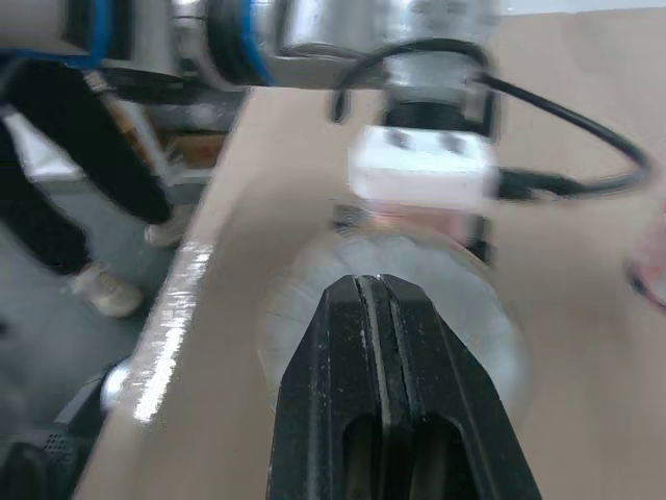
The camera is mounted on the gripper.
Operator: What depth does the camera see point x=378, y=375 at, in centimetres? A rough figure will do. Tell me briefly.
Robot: Measured from the camera, point x=378, y=375 is 6 cm away.
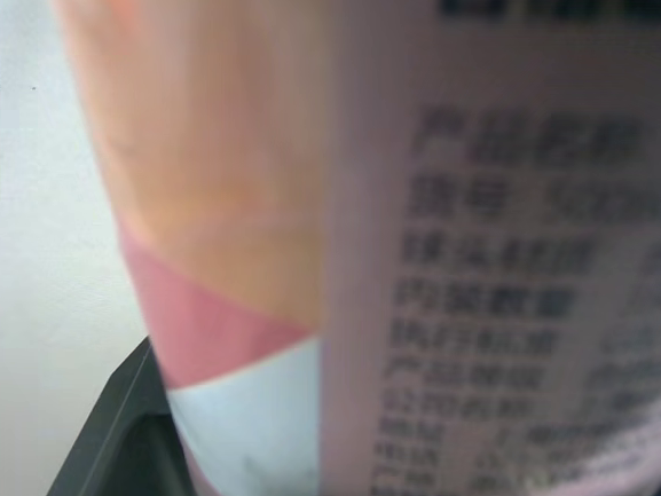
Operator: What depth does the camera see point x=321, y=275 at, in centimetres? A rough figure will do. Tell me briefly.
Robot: Measured from the camera, point x=321, y=275 is 5 cm away.
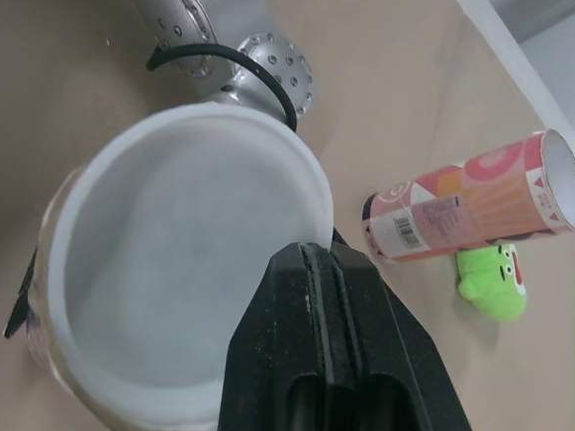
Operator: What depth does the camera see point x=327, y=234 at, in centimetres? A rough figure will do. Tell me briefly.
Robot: Measured from the camera, point x=327, y=234 is 10 cm away.
